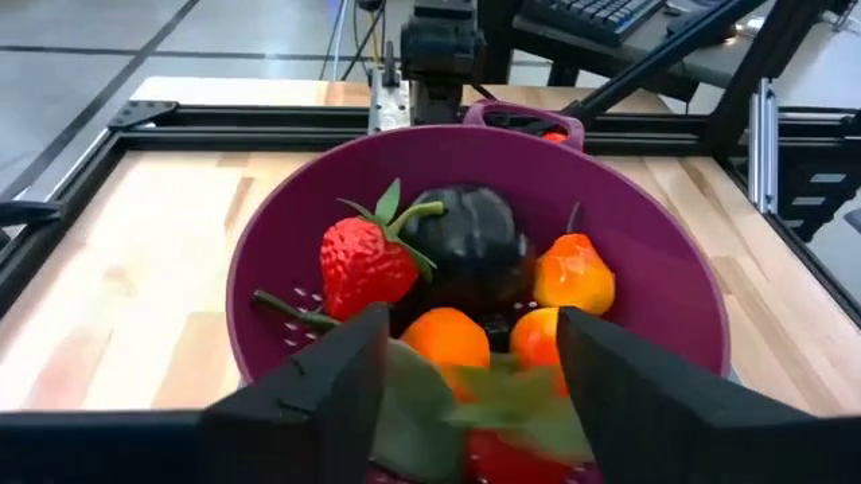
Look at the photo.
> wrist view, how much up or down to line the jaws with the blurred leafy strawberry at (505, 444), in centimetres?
down by 3.9 centimeters
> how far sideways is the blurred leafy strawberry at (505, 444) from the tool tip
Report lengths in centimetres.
right by 1.0 centimeters
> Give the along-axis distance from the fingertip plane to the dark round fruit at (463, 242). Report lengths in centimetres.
roughly 5.5 centimeters
